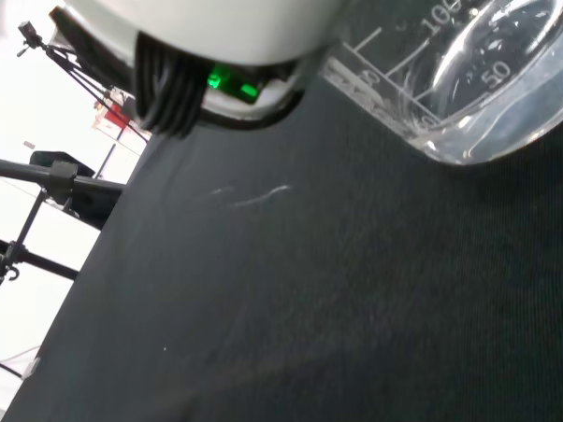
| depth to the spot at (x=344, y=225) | 18.5 centimetres |
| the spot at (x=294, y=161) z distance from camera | 25.8 centimetres |
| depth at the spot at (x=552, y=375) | 9.7 centimetres |
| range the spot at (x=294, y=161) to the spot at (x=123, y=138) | 364.8 centimetres |
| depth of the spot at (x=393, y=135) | 19.0 centimetres |
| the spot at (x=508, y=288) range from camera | 11.5 centimetres |
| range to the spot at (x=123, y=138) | 372.8 centimetres |
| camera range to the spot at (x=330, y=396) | 14.4 centimetres |
